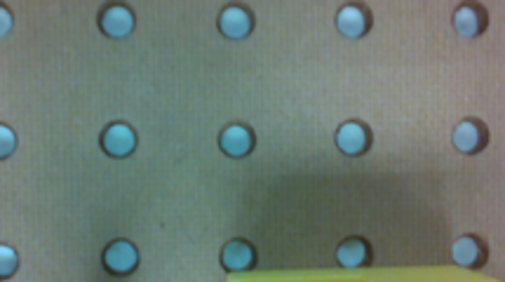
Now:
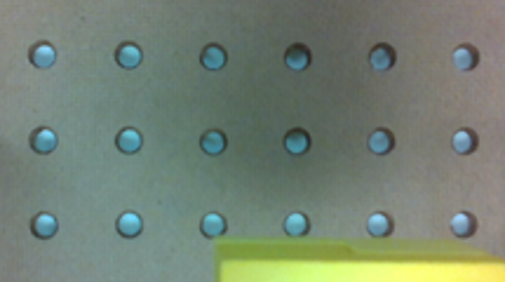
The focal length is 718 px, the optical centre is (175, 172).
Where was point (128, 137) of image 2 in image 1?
[116, 135]
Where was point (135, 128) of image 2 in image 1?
[126, 122]
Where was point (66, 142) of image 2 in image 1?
[30, 143]
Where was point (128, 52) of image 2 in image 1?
[115, 16]
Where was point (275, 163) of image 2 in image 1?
[324, 168]
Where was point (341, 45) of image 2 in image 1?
[413, 3]
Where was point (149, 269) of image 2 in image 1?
out of view
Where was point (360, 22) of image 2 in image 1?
out of view
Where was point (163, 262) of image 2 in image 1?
out of view
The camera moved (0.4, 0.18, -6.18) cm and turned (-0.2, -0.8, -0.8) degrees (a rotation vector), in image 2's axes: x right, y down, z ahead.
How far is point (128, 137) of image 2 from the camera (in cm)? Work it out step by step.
Same point in image 1: (116, 135)
Lens distortion: small
Without the rotation = (116, 135) rotated by (0.2, 0.8, 0.8) degrees = (127, 132)
Parallax in y = 132 - 137 = -5 px, too small to triangulate
Estimated depth ≈ 21.7 cm
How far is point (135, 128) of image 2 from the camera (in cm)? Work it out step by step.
Same point in image 1: (126, 122)
Lens distortion: small
Without the rotation = (126, 122) rotated by (0.2, 0.8, 0.8) degrees = (137, 119)
Parallax in y = 119 - 128 = -9 px, too small to triangulate
Estimated depth ≈ 21.5 cm
